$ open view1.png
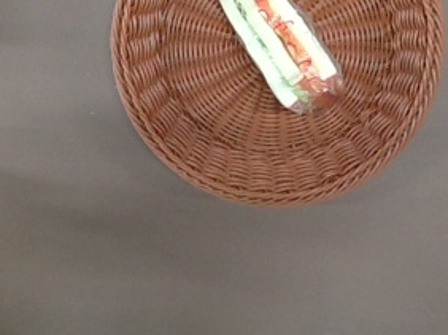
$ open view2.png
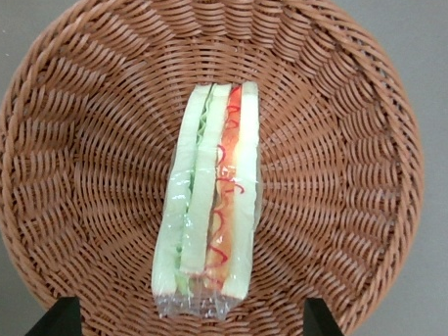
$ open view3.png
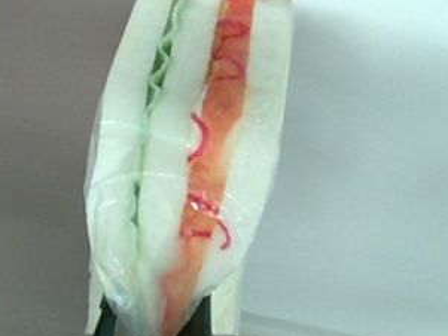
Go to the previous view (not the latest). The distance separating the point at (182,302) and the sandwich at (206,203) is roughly 5.3 centimeters.
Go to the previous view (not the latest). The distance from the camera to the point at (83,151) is 29.4 centimeters.
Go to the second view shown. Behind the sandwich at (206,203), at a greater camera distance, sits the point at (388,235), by 5.2 centimeters.
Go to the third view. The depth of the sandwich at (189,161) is 14.1 centimeters.
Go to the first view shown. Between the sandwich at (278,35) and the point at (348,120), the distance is 13.9 centimeters.
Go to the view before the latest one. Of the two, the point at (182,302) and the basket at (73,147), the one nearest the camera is the point at (182,302).
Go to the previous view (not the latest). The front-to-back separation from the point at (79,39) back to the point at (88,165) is 4.8 centimeters.
